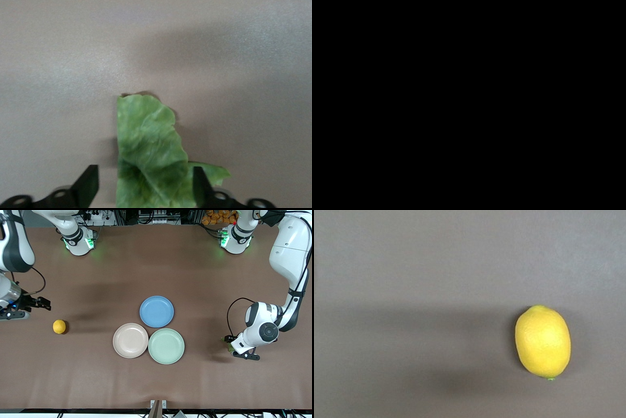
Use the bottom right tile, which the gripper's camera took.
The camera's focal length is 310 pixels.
**Question:** How broad is the lemon at (541, 342) (centimeters)? Number only.
**Answer:** 6.5

**Question:** Distance of the lemon at (541, 342) from the lens (centimeters)? Number only.
**Answer:** 34.6

